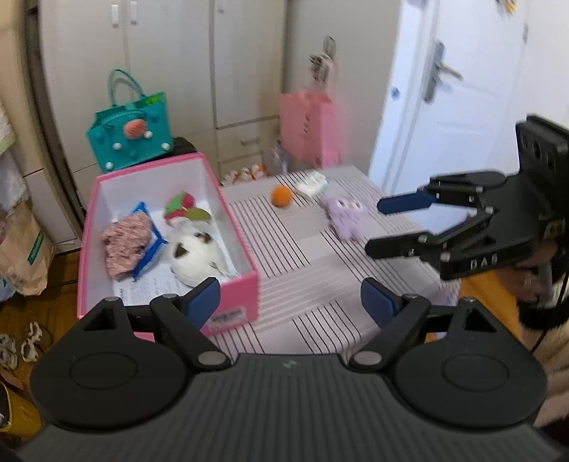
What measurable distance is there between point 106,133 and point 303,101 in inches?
29.23

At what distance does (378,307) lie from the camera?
0.382ft

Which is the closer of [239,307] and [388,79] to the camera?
[239,307]

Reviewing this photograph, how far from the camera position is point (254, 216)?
1.635ft

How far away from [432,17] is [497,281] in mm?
1443

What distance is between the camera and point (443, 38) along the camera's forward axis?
1.957ft

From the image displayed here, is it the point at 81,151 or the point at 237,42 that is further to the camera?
the point at 237,42

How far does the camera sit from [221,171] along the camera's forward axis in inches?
52.15

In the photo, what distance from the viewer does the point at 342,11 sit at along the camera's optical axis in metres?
0.707

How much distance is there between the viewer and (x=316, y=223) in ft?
1.635

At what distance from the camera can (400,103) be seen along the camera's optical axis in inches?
28.31

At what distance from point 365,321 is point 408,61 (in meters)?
0.719

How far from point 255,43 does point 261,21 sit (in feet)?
0.376

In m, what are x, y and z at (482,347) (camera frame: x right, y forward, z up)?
(0.054, 0.052, -0.035)

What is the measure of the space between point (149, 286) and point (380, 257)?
32.9 cm

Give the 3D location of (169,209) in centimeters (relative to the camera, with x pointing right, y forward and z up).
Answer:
(-20.8, 43.4, 1.7)

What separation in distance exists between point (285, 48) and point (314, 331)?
1230 millimetres

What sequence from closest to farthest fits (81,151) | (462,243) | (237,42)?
(462,243), (81,151), (237,42)

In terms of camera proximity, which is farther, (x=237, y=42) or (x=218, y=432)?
(x=237, y=42)

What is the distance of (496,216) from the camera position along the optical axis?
15.1cm

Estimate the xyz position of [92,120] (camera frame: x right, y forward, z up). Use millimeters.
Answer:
(-776, 787, 394)

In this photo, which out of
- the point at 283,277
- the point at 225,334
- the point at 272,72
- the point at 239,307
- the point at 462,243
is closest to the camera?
the point at 462,243

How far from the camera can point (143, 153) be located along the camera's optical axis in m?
0.843
